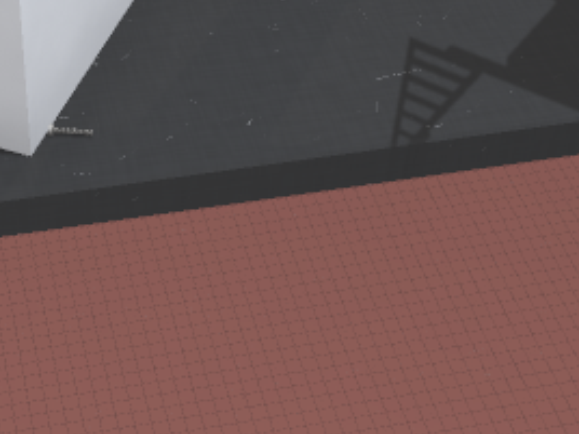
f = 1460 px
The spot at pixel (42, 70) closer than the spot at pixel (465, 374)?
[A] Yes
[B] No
A

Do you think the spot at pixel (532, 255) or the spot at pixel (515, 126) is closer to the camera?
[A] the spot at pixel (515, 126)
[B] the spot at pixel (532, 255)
A

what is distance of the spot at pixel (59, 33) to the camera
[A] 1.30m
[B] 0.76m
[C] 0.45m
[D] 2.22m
B

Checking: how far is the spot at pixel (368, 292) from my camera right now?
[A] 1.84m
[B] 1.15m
A

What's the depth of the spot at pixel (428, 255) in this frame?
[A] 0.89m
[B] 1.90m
B

